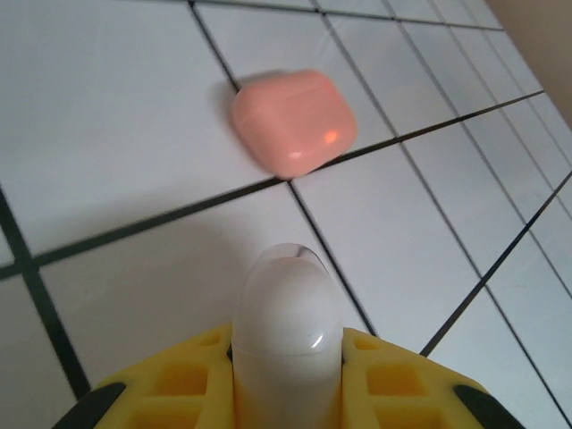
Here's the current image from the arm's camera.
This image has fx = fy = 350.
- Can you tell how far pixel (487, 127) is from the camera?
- approx. 12.2 inches
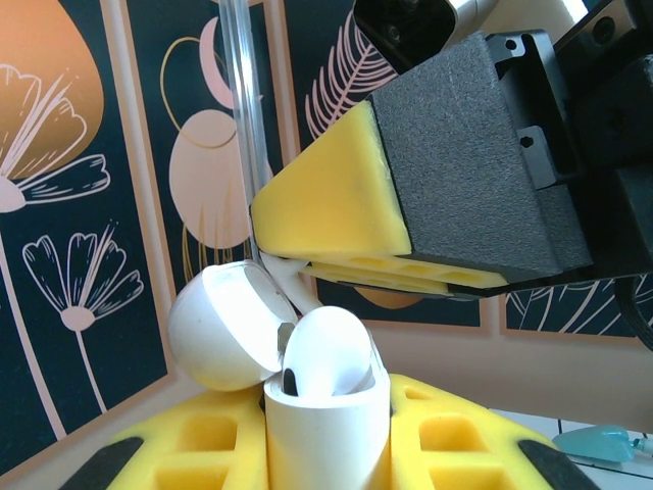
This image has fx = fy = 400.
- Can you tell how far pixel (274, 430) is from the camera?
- approx. 2.4 inches
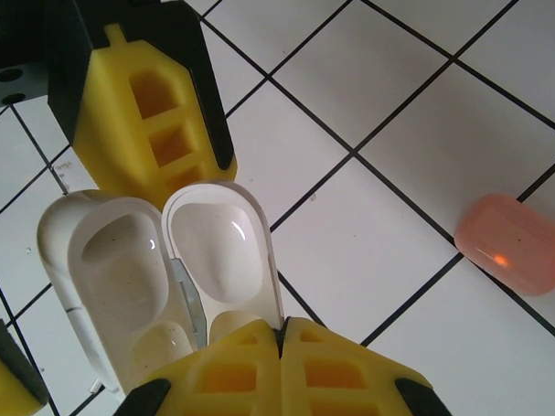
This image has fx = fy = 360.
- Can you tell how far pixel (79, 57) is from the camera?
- approx. 3.0 inches
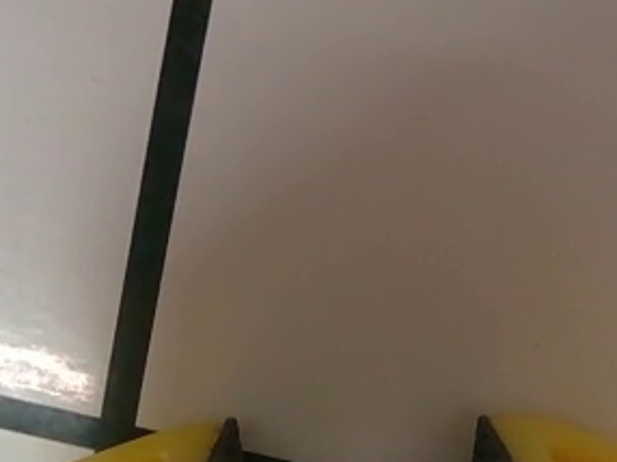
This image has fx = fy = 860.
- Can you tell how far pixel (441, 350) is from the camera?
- approx. 3.6 inches
